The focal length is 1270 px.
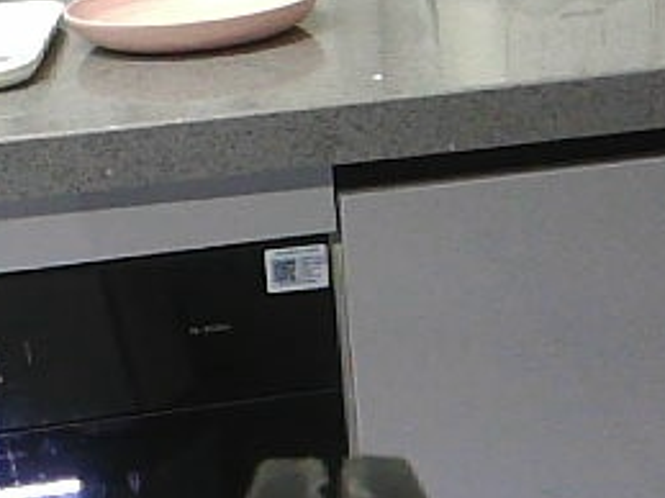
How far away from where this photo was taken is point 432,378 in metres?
0.861

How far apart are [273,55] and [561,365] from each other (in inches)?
11.74

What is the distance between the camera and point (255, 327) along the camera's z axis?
0.836 m

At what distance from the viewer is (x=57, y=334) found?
0.821 metres

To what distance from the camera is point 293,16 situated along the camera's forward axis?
0.944 metres

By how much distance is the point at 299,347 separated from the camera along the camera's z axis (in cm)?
84.5

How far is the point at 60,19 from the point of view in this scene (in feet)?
3.518

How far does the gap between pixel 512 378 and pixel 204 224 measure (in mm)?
238

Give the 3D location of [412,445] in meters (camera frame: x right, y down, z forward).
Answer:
(0.055, 0.136, 0.878)

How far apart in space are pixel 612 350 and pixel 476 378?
0.095 metres

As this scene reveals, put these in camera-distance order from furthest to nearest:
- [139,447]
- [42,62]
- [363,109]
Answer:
[42,62] > [139,447] > [363,109]

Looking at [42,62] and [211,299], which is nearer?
[211,299]

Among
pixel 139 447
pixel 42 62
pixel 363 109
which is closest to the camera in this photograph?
pixel 363 109

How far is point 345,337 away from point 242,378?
0.074 meters

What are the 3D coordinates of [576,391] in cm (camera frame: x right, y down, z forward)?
(16.8, 9.9, 87.6)

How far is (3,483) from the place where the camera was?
0.855 m

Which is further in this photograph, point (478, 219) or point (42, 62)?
point (42, 62)

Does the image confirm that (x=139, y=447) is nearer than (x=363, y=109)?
No

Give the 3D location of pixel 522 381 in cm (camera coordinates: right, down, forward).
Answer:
(13.0, 9.1, 86.9)

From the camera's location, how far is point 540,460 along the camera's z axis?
0.894 meters

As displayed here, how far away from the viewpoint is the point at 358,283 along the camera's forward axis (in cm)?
82.8

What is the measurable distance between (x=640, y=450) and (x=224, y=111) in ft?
1.259

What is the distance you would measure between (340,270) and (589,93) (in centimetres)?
19.4
